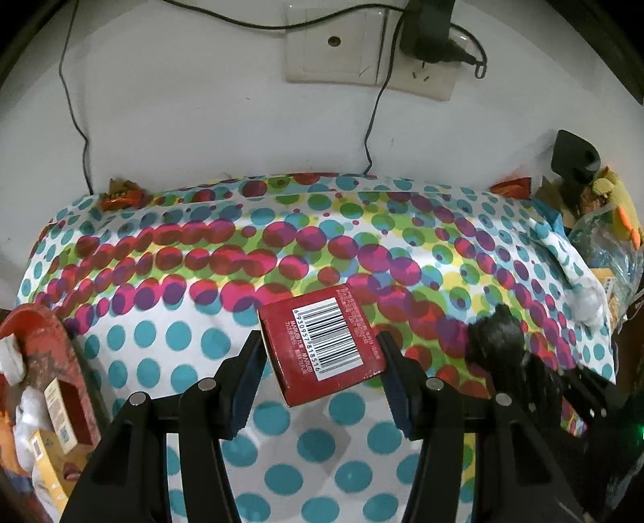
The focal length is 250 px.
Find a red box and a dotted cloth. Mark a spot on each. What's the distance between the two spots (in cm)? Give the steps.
Red box: pixel (320, 344), depth ≈ 9.8 cm
Dotted cloth: pixel (157, 291), depth ≈ 18.4 cm
Offset in the image plane ≈ 14.5 cm
Depth offset = 18.4 - 9.8 = 8.6 cm
Straight-line distance = √(offset in the image plane² + depth offset²) = √(14.5² + 8.6²) = 16.9 cm
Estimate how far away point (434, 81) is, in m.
0.173
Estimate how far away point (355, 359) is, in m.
0.096
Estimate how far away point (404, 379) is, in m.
0.078
